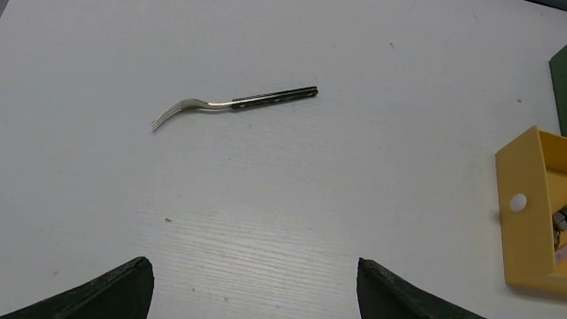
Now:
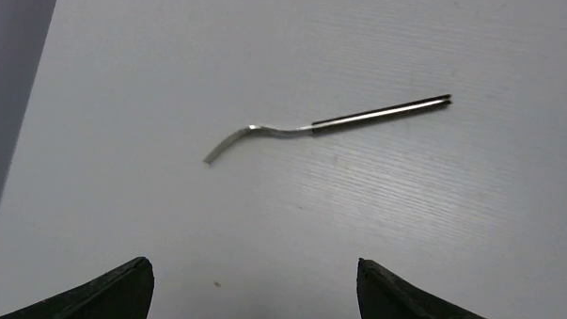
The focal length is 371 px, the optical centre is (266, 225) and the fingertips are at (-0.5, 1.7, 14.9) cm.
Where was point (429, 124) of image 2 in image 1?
[306, 109]
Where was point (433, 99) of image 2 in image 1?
[307, 88]
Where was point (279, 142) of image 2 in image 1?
[207, 116]
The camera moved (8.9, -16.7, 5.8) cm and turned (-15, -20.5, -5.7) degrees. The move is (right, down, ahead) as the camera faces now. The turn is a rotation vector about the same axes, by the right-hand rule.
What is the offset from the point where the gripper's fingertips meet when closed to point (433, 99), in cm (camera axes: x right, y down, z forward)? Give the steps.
Same point in image 1: (307, 88)
Lens distortion: small
With the camera's turn undone = (307, 88) rotated by (15, 20.5, 5.7) degrees = (498, -53)
Shift in y = -53 - 99 = -152 px
Pixels from centre = -53 - 225 = -278 px
Depth = (focal length · move down - pixels from centre · move ahead) / shift = (371 · (-16.7) - (-278) · 5.8) / (-152) = (-6195.7 - (-1612.4)) / (-152) = -4583.3 / (-152) = 30.2 cm
Right of the camera ≈ 13.7 cm
Down from the camera ≈ -10.4 cm
Offset = (right, down, depth) - fingertips = (13.7, -10.4, 30.2) - (-0.5, 1.7, 14.9) = (14.2, -12.1, 15.3) cm
Between the fingers? no
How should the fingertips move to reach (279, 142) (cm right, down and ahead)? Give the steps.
Same point in image 1: (207, 116)
Lens distortion: small
With the camera's turn undone = (207, 116) rotated by (15, 20.5, 5.7) degrees = (361, -4)
Shift in y = -4 - 142 = -146 px
Pixels from centre = -4 - 225 = -229 px
Depth = (focal length · move down - pixels from centre · move ahead) / shift = (371 · (-16.7) - (-229) · 5.8) / (-146) = (-6195.7 - (-1328.2)) / (-146) = -4867.5 / (-146) = 33.3 cm
Right of the camera = (x - centre x) · depth / focal length = (279 - 266) · 33.3 / 371 = 1.2 cm
Down from the camera = (y - centre y) · depth / focal length = (142 - 225) · 33.3 / 371 = -7.4 cm
Offset = (right, down, depth) - fingertips = (1.2, -7.4, 33.3) - (-0.5, 1.7, 14.9) = (1.7, -9.1, 18.4) cm
Between the fingers? no
